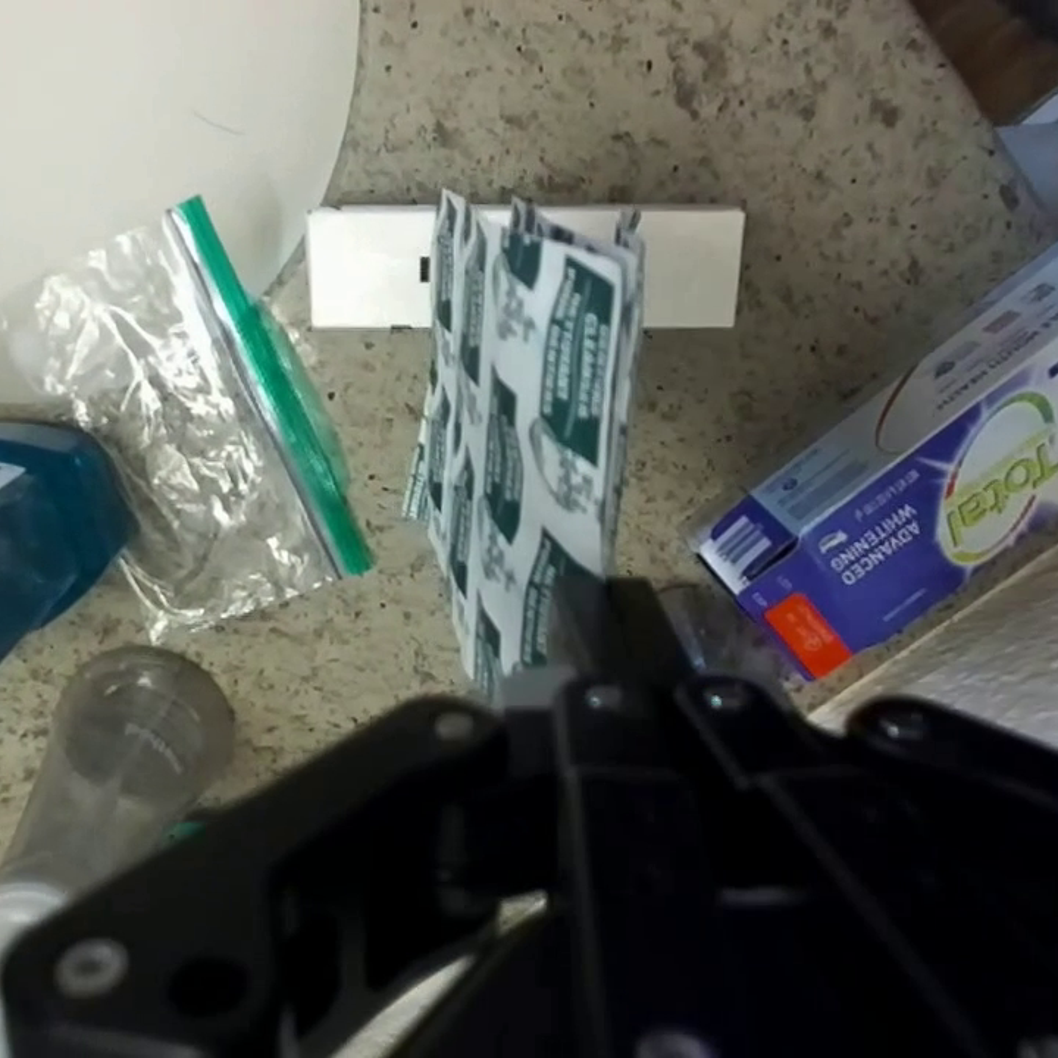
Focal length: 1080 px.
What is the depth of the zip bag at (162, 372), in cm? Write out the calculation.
True span ≈ 16.4 cm
Opposite edges: (100, 247), (279, 604)
Apparent span = √((279 − 100)² + (604 − 247)²) = 399 px
Distance from the camera = focal length × true span / apparent span = 1080 × 16.4 / 399 = 44.4 cm
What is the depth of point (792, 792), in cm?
10.2
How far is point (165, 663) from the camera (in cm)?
47.0
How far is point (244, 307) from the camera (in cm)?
43.0
